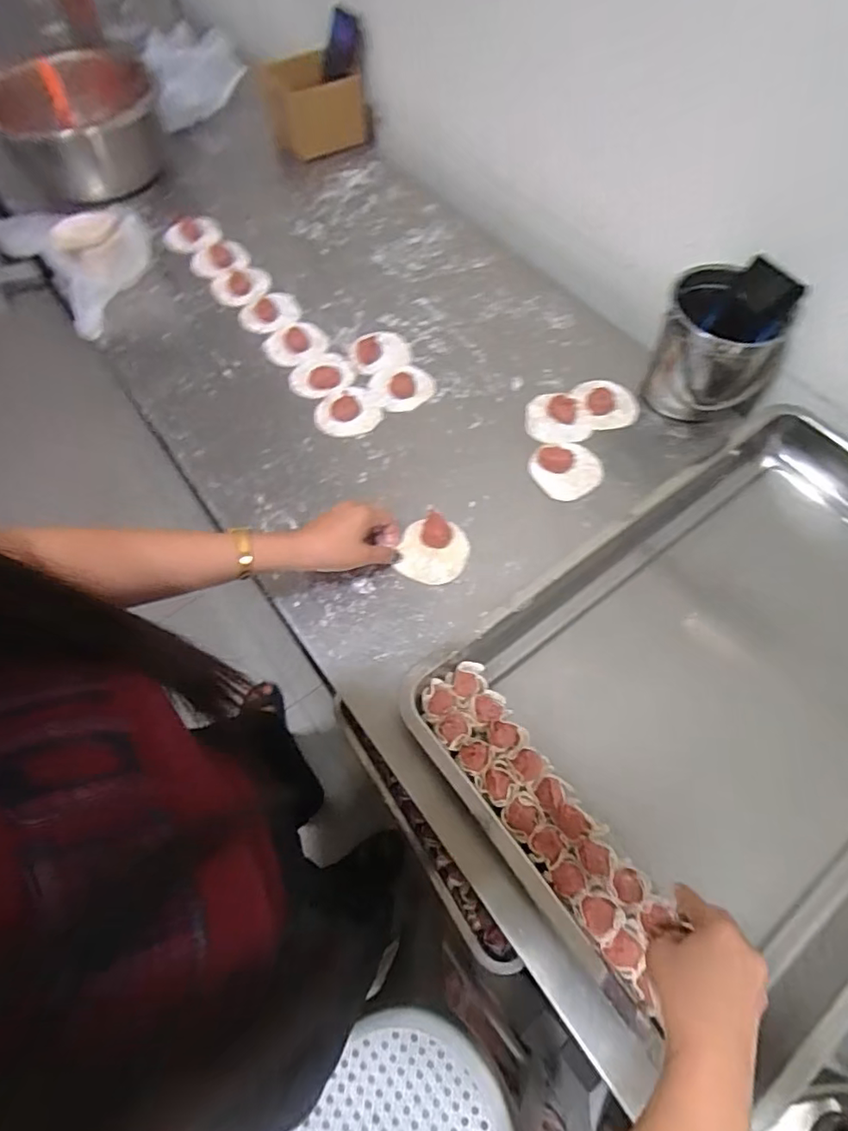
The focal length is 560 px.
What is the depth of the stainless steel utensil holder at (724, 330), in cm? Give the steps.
Opposite edges: (753, 257), (694, 423)
True span: about 21.0 cm
Span in the image = sqrt((753 - 694)^2 + (423 - 257)^2) = 176 px
Depth = focal length * true span / span in the image = 560 * 21.0 / 176 = 66.8 cm
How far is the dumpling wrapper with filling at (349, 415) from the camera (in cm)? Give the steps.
Opposite edges: (314, 412), (384, 412)
True span: about 8.9 cm
Span in the image = 384 - 314 = 70 px
Depth = focal length * true span / span in the image = 560 * 8.9 / 70 = 71.2 cm
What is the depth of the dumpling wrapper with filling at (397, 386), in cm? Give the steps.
Opposite edges: (367, 386), (436, 386)
True span: about 9.0 cm
Span in the image = 436 - 367 = 69 px
Depth = focal length * true span / span in the image = 560 * 9.0 / 69 = 73.0 cm
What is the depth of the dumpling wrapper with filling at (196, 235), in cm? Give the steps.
Opposite edges: (166, 247), (217, 223)
True span: about 9.0 cm
Span in the image = sqrt((217 - 166)^2 + (247 - 223)^2) = 56 px
Depth = focal length * true span / span in the image = 560 * 9.0 / 56 = 90.0 cm
